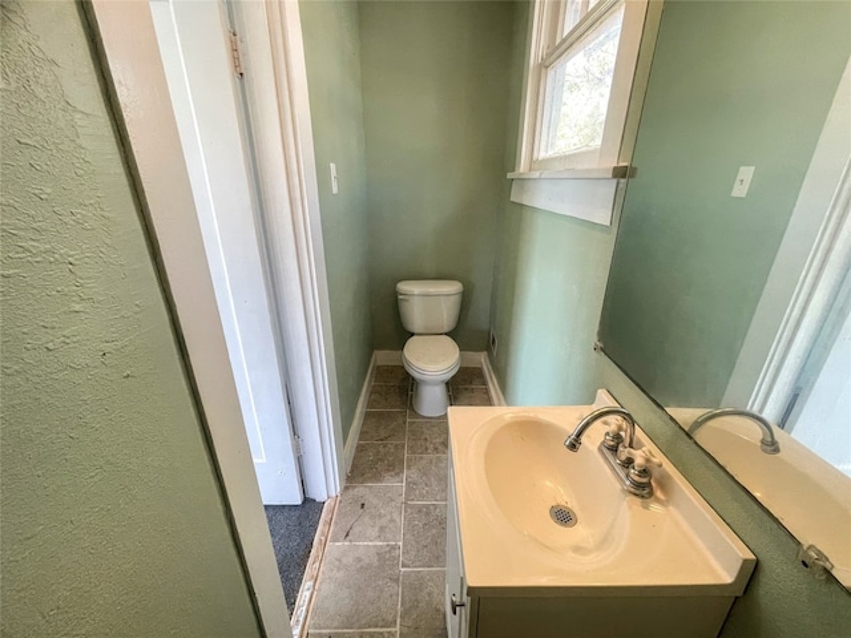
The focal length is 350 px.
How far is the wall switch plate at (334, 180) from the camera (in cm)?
145.3
